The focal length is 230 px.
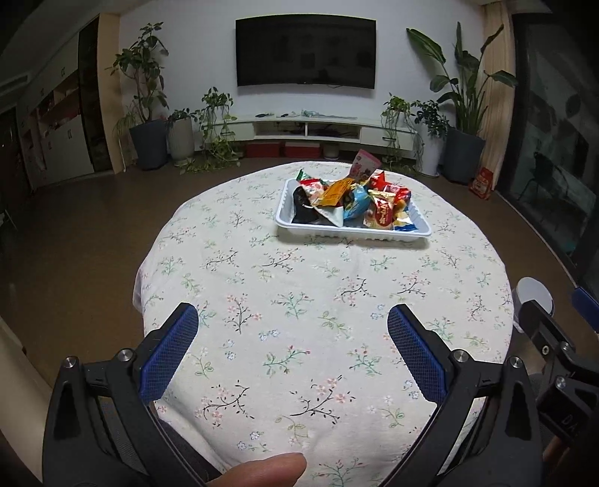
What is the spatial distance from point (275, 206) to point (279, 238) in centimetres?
10.3

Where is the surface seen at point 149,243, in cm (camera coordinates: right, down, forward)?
(-85.5, 0.6, 120.0)

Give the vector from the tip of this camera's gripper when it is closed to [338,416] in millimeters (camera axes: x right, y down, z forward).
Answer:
(42, 121, 31)

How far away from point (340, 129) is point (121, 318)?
224.6 cm

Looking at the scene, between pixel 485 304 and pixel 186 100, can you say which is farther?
pixel 186 100

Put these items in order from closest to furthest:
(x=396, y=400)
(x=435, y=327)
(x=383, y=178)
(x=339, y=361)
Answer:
1. (x=396, y=400)
2. (x=339, y=361)
3. (x=435, y=327)
4. (x=383, y=178)

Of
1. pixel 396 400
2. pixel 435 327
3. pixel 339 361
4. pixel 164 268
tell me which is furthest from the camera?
pixel 164 268

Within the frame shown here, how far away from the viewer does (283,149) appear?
213.1 cm

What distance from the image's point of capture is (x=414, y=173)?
1.976 m

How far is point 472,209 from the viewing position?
1.522m

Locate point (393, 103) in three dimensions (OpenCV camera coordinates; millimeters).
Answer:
(944, -1300, 1739)

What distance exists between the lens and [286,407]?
17.2 centimetres

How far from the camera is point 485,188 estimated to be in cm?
163.7

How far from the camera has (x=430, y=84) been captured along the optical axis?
4.397 feet

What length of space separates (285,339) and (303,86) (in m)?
2.310

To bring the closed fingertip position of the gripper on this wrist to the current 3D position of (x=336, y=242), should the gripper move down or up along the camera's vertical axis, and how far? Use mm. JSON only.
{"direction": "up", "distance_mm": 35}

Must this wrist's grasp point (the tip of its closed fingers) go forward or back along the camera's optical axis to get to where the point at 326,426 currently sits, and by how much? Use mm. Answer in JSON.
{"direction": "forward", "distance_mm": 24}

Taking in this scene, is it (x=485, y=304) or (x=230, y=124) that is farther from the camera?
(x=230, y=124)

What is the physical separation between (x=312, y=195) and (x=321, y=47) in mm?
2129

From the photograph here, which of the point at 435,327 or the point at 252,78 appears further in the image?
the point at 252,78

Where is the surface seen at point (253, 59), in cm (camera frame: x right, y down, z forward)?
(-37.5, -175.7, 169.3)

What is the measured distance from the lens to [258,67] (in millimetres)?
1749

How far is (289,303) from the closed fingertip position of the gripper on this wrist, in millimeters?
156

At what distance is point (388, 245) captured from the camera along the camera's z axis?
371mm

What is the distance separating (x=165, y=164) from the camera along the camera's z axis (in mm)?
2211

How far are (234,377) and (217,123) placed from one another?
83.68 inches

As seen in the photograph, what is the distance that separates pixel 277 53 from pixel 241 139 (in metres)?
0.944
